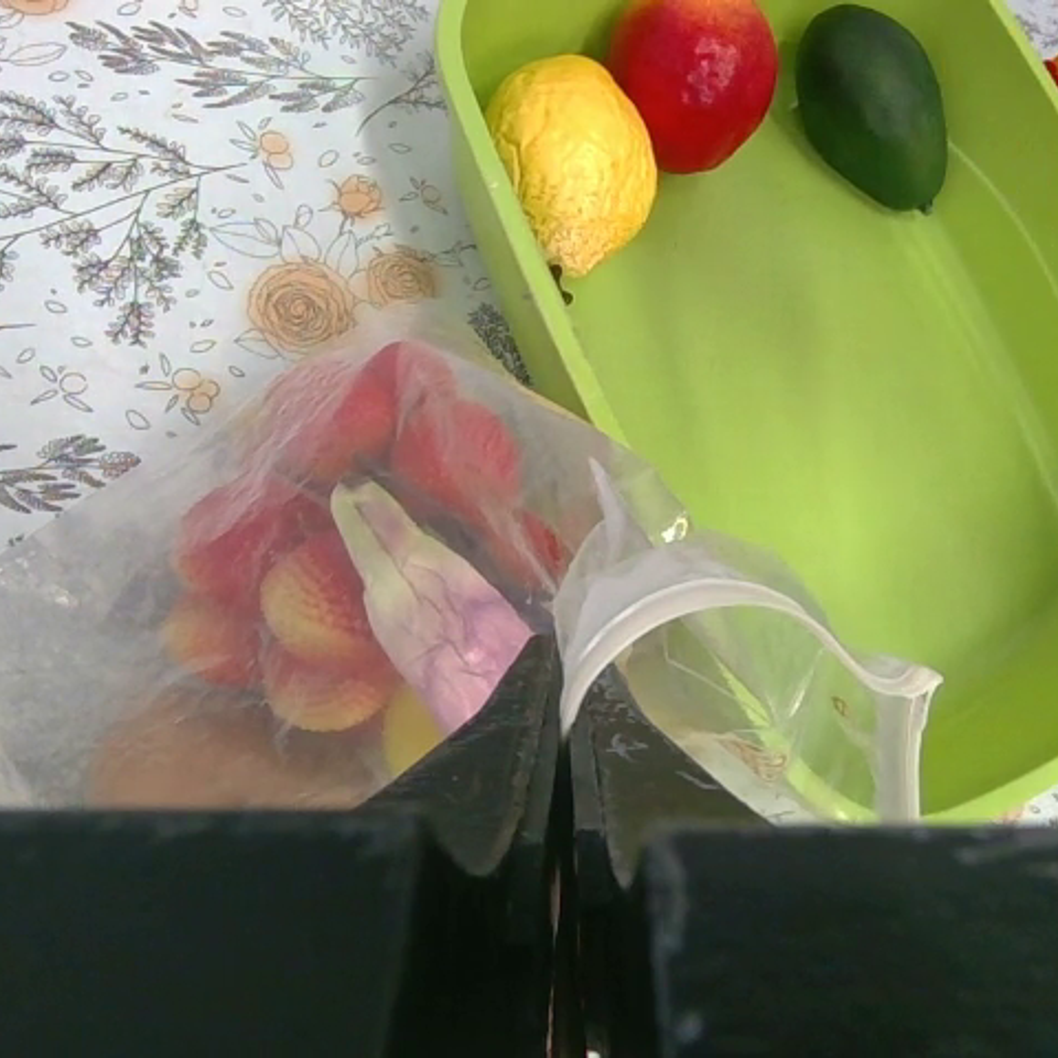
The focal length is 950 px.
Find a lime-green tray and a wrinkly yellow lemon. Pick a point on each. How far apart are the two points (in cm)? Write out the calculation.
Lime-green tray: at (832, 351), depth ~ 43.7 cm
Wrinkly yellow lemon: at (565, 122), depth ~ 33.7 cm
Gap across the image ~ 13.6 cm
Depth gap = 43.7 - 33.7 = 10.0 cm
Distance = sqrt(gap across the image**2 + depth gap**2) = sqrt(13.6**2 + 10.0**2) = 16.9 cm
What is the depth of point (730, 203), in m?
0.437
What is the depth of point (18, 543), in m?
0.305
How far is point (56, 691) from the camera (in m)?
0.283
